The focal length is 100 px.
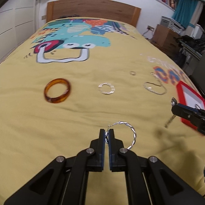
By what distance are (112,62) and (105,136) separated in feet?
1.00

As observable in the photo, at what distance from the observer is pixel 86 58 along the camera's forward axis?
1.111ft

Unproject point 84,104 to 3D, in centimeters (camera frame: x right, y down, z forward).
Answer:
(-4.1, 0.4, 22.0)

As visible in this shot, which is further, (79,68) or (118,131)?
(79,68)

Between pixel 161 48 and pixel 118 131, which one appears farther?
pixel 161 48

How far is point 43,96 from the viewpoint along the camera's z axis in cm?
21.8

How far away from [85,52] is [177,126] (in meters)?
0.43

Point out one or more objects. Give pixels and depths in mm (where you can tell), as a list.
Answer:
- small ring (132, 73)
- amber bangle (57, 93)
- silver chain (154, 88)
- twisted silver hoop earring (132, 134)
- yellow bedspread (29, 126): 167 mm

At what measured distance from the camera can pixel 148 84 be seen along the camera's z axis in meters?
0.30

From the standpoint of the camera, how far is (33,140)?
0.503 feet

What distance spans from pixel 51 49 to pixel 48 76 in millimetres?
234

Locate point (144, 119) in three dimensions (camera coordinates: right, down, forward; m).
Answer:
(0.100, 0.041, 0.215)

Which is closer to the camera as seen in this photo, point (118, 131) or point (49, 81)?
point (118, 131)

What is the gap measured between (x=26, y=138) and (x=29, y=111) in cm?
7.0

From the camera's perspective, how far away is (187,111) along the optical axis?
0.11 metres

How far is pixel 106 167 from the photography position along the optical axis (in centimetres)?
14.7

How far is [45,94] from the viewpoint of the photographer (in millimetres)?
217

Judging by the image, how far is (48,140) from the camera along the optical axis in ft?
0.53
